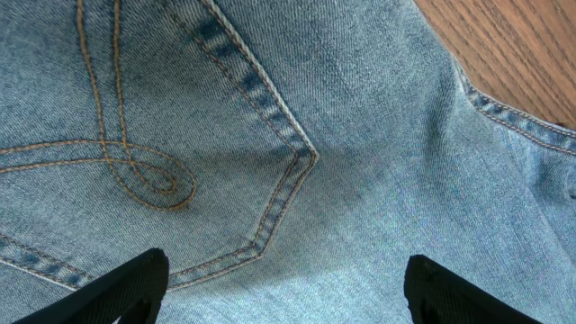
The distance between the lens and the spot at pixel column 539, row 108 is 14.3 cm.
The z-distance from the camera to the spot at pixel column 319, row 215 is 13.9 cm.
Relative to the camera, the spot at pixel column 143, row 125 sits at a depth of 11.6 cm.
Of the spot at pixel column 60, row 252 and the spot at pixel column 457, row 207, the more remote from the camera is the spot at pixel column 457, row 207.
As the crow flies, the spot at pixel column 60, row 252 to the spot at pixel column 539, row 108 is 23.5 cm.
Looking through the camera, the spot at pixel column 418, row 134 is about 13.5 cm away.
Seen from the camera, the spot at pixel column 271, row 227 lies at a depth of 13.7 cm.
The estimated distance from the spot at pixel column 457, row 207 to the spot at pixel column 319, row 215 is 7.2 cm.
